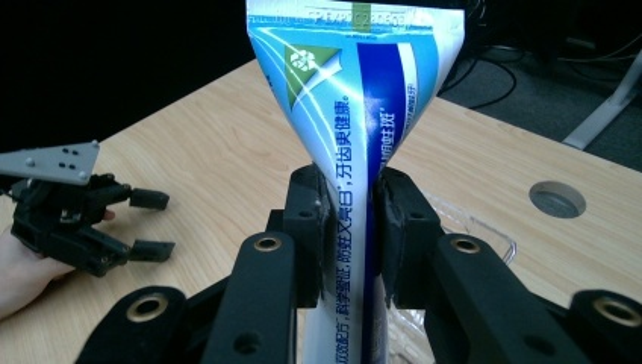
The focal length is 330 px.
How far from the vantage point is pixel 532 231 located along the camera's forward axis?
313mm

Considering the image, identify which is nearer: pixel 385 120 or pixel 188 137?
pixel 385 120

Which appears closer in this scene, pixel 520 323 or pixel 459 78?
pixel 520 323

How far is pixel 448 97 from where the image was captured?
154.0 centimetres

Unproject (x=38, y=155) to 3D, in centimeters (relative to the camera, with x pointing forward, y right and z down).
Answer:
(27.0, -23.3, -2.2)

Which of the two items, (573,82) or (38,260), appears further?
(573,82)

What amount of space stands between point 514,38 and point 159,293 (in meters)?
2.142

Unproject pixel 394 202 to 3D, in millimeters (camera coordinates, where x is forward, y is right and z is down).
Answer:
(83, 19, 5)

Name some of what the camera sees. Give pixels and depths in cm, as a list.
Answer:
- toothpaste tube [356,120]: 8.3 cm

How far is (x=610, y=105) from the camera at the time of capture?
1307mm

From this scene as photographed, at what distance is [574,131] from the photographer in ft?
4.086

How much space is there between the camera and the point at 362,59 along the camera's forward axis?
0.272 feet

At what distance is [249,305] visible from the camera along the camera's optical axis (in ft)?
0.181

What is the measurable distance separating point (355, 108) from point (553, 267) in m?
0.298

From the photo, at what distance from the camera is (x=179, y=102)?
22.67 inches

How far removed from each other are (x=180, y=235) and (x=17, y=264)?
14.0 centimetres

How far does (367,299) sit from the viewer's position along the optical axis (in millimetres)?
89

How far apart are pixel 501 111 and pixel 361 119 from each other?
5.168 ft
